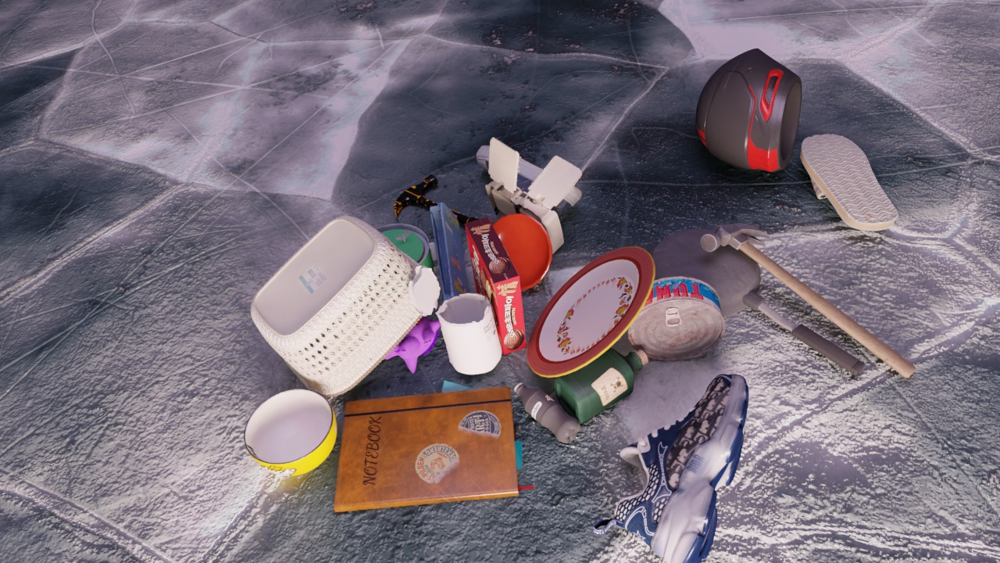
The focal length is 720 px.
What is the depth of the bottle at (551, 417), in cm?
96.5
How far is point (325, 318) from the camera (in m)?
0.951
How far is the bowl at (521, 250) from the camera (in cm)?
114.7
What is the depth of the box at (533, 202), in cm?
117.4
